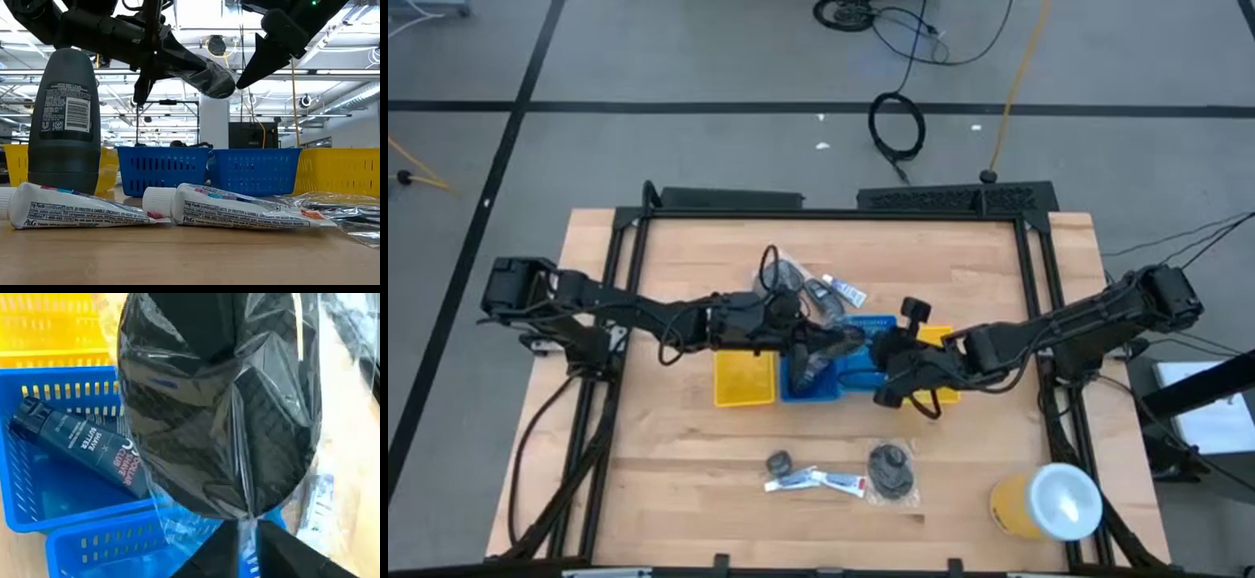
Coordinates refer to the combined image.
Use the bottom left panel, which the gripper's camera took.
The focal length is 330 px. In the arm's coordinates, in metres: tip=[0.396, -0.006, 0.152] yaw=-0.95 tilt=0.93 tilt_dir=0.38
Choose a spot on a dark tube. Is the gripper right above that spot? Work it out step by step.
Dark tube: at (81, 444)
Spot straight below the gripper: (245, 533)
Error right in the picture ≈ -0.073 m
Error up in the picture ≈ 0.088 m
Picture right, in the arm's axes = (cos(yaw), sin(yaw)) = (cos(-0.95), sin(-0.95)) = (0.582, -0.813)
Picture up, in the arm's axes = (-sin(yaw), cos(yaw)) = (0.813, 0.582)
Move = error right × picture right + error up × picture up = -0.073 × (0.582, -0.813) + 0.088 × (0.813, 0.582) = (0.029, 0.111) m
Goal = tip + move = (0.396, -0.006) + (0.029, 0.111) = (0.425, 0.105) m
Distance to move = √(0.029² + 0.111²) = 0.115 m
Lined up (within 0.02 m)? 0.115 ≥ 0.02, so no
